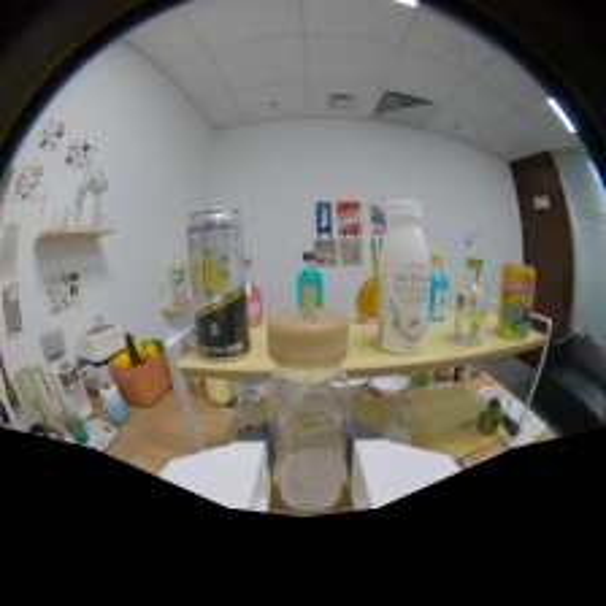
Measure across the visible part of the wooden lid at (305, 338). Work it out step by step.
Actual size: about 3.0 cm
Opposite edges: (269, 338), (347, 338)
Size in the image = 347 - 269 = 78 px
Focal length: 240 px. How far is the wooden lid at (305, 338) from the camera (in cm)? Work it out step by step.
Distance from the camera = focal length * actual size / size in the image = 240 * 3.0 / 78 = 9.2 cm
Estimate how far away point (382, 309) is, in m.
0.219
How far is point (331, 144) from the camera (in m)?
1.806
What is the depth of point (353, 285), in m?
2.047
